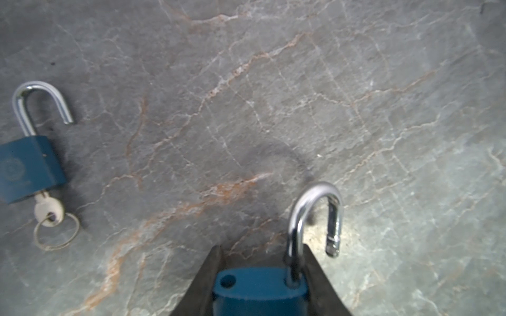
Work out how far left or right the silver key is from the claw.
1: right 104 millimeters 2: left 104 millimeters

2

How far left or right of the fingertips is the blue padlock?

right 2 millimeters

Say whether I should move up or down, in my camera's view, to point at the silver key.
1: up 2: down

1

how far do the fingers have to go forward to get to the silver key

10 millimeters

